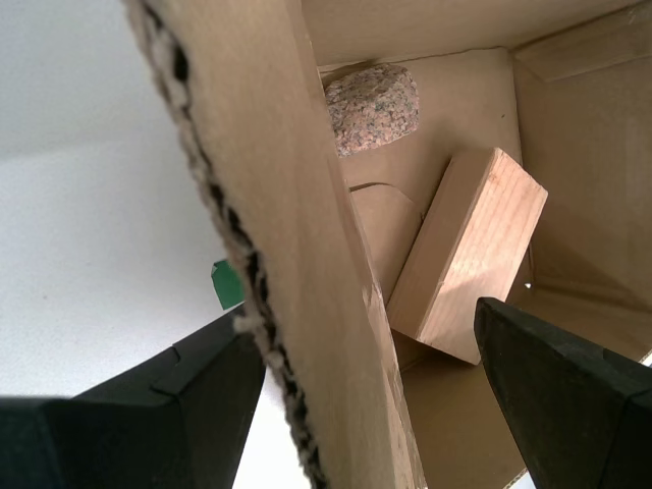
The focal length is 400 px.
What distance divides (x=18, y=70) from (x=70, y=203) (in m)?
0.052

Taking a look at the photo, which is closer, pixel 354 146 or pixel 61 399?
pixel 61 399

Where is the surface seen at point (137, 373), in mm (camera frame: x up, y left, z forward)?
(-20, 31, 64)

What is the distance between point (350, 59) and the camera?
209 millimetres

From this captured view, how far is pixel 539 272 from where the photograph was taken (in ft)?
1.062

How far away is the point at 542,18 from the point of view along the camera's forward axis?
21.3 cm

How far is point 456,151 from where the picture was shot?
26.7cm

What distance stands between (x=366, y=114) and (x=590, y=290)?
8.56 inches

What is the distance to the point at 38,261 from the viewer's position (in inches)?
6.39

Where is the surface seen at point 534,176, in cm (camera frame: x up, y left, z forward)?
(5.5, -15.2, 30.0)

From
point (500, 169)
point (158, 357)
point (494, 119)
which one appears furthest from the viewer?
point (494, 119)

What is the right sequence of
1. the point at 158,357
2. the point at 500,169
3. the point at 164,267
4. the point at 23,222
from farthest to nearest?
the point at 500,169, the point at 164,267, the point at 23,222, the point at 158,357

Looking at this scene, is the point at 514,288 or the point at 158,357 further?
the point at 514,288

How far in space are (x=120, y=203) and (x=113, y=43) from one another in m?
0.066

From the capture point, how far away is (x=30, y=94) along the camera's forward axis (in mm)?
154

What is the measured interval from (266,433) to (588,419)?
0.194 meters

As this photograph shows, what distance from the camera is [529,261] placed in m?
0.325

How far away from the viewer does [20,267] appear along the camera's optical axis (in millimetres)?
160

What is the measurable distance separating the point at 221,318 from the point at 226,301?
11.9 cm

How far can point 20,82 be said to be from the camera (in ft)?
0.500

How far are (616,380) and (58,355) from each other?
19.5cm

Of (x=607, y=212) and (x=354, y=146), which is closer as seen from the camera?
(x=354, y=146)

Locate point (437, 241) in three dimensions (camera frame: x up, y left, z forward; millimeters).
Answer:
(5, -62, 236)
